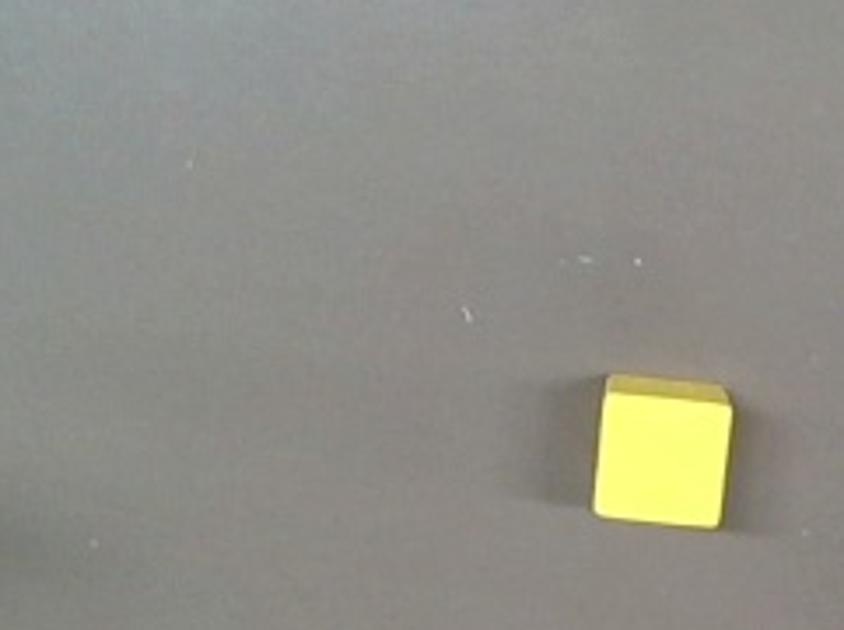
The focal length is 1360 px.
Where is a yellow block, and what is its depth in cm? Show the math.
Pixel: (663, 428)
Opposite edges: (657, 524), (670, 381)
Size in pixels = sqrt((670 - 657)**2 + (524 - 381)**2) = 144 px
Actual size ~ 5.7 cm
Depth = focal length * actual size / size in pixels = 1360 * 5.7 / 144 = 53.8 cm
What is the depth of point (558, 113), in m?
0.55
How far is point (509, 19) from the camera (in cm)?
54.1
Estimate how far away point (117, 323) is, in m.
0.57
